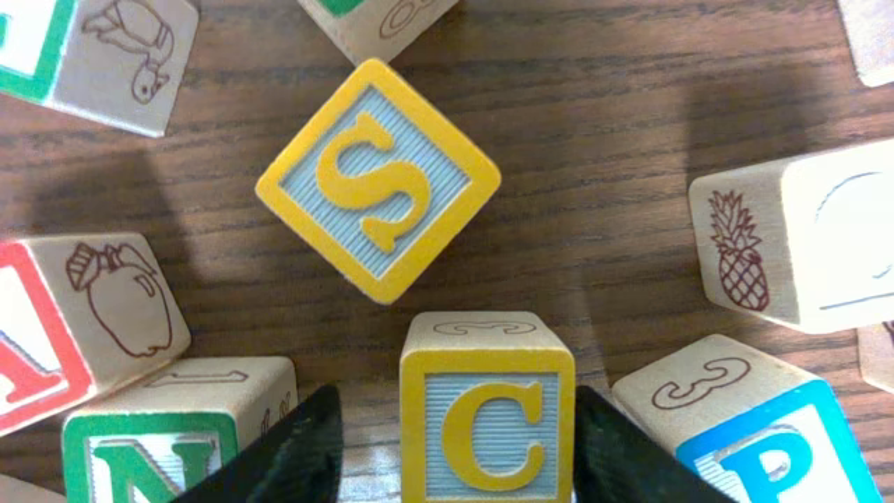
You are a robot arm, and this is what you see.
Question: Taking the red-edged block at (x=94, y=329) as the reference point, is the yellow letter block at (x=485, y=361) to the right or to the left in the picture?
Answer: right

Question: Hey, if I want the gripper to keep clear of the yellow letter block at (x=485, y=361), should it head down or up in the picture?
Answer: down

